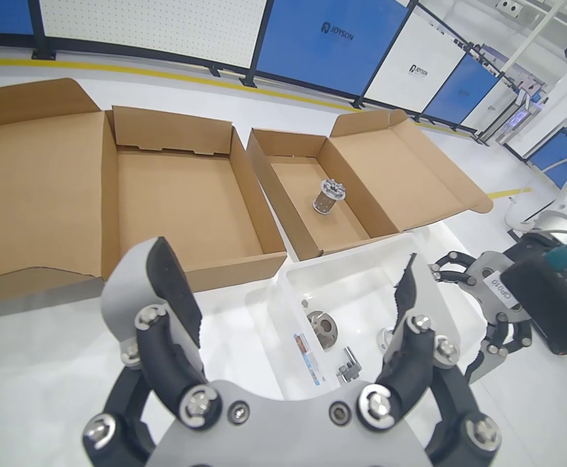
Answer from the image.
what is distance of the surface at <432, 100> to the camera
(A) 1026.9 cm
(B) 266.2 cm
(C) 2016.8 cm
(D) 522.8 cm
(B)
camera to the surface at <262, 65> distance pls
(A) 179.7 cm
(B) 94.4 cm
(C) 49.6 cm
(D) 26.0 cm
(A)
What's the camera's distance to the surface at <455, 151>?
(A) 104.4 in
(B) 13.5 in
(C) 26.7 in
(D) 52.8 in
(A)
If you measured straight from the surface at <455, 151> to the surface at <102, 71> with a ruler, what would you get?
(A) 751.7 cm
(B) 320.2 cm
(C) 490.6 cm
(B)
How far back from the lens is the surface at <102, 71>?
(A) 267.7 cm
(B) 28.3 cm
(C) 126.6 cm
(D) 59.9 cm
(C)
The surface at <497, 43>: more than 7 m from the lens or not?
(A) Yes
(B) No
(B)
